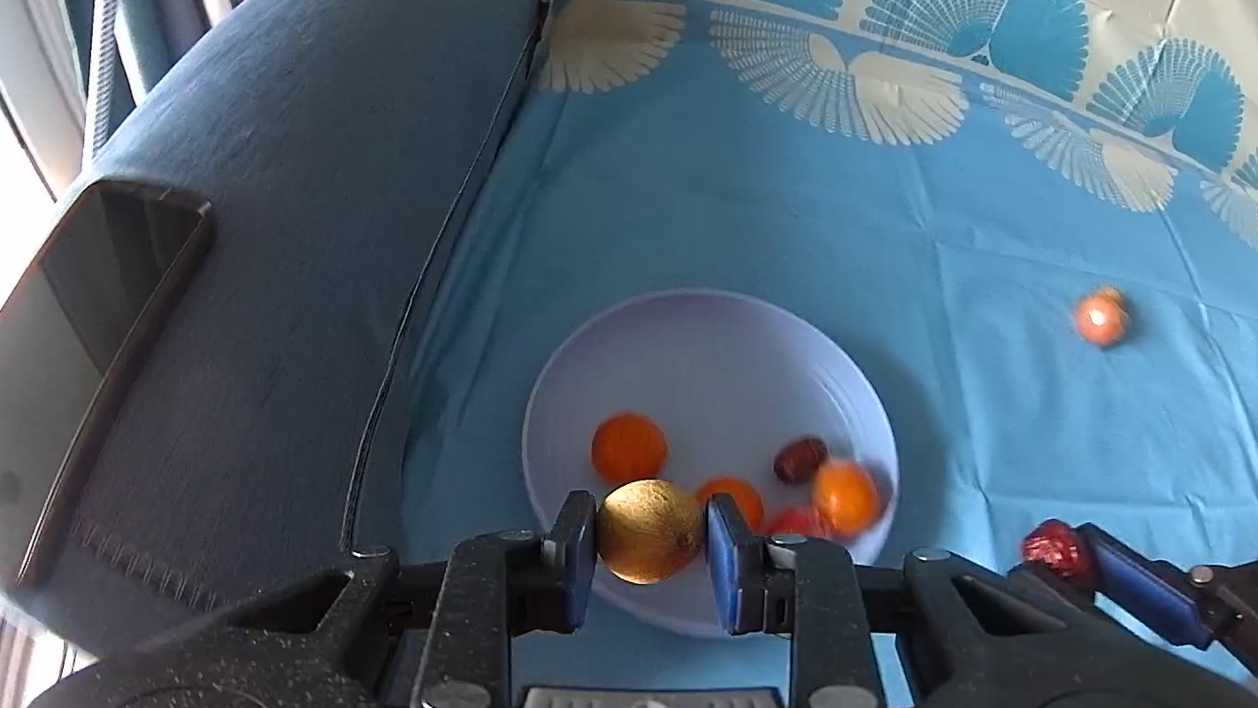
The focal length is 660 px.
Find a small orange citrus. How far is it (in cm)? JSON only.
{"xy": [630, 446], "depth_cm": 32.1}
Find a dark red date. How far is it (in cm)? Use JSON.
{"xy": [800, 459], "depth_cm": 33.6}
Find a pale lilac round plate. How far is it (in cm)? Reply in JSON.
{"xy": [718, 334], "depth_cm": 38.4}
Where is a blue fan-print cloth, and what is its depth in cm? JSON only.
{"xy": [939, 254], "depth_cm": 46.9}
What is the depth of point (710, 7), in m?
0.577
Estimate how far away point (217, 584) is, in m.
0.177
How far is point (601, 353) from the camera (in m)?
0.362
